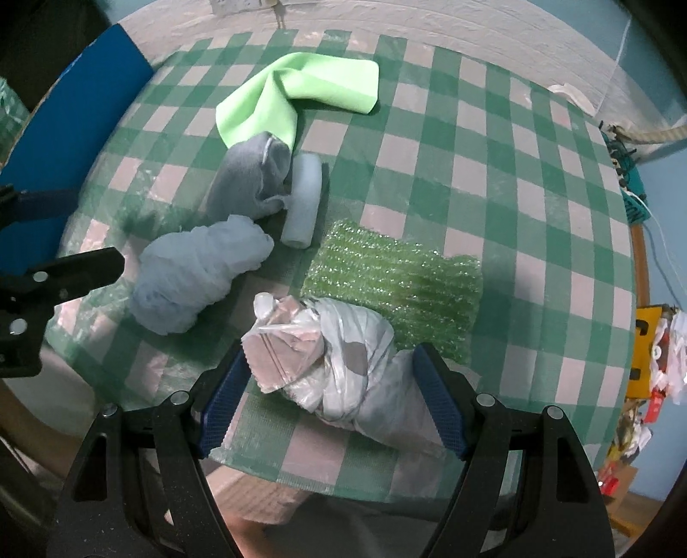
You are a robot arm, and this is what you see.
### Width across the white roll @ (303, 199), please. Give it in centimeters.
About 2.2 cm.

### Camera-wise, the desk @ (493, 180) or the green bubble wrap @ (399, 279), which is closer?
The green bubble wrap.

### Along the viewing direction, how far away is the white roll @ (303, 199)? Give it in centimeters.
About 16.3 cm.

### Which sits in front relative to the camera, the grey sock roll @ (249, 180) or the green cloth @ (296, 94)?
The grey sock roll.

